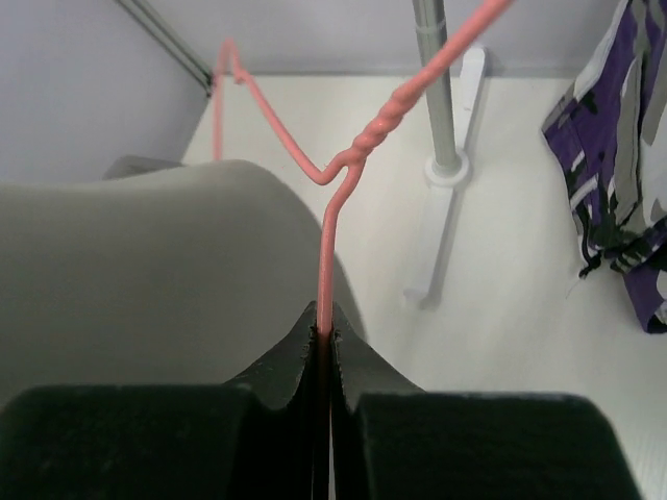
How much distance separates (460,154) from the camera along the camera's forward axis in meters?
0.513

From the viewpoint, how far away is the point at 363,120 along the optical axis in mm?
628

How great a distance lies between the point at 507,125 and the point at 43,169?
27.38 inches

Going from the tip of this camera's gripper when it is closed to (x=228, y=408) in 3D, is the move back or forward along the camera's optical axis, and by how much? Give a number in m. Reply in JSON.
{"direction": "back", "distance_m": 0.116}

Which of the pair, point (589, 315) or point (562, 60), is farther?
point (562, 60)

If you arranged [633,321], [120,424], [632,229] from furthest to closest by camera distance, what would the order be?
[633,321] > [632,229] > [120,424]

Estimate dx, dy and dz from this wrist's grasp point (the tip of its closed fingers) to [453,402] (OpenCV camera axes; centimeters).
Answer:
(1.4, -0.8, -11.6)

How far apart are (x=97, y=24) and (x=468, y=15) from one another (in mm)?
584

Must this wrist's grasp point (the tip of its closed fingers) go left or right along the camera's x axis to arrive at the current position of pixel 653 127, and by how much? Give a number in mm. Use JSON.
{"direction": "right", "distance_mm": 212}

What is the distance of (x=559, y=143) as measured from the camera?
466mm

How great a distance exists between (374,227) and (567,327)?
0.257 metres

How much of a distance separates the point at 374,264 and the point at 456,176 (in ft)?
0.496

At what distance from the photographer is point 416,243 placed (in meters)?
0.507

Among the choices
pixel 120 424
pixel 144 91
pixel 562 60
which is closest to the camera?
pixel 120 424

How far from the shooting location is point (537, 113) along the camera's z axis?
51.7cm

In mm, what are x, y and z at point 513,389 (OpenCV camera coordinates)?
(189, 143, 426)

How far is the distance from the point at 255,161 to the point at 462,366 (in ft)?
1.510

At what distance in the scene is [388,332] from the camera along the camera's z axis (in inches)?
19.74

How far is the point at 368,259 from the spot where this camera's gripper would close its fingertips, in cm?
39.9

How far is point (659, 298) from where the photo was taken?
1.060ft

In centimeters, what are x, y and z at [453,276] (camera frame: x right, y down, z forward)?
(14.5, 2.8, 49.1)

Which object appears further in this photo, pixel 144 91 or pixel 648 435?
pixel 144 91

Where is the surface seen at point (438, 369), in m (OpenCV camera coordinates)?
(0.119, 0.132, 0.463)

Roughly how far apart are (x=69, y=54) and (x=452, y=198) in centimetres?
63.2

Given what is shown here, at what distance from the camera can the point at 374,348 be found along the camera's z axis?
1.647 ft

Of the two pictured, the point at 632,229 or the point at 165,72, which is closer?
the point at 632,229

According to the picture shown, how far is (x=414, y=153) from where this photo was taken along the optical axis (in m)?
0.571
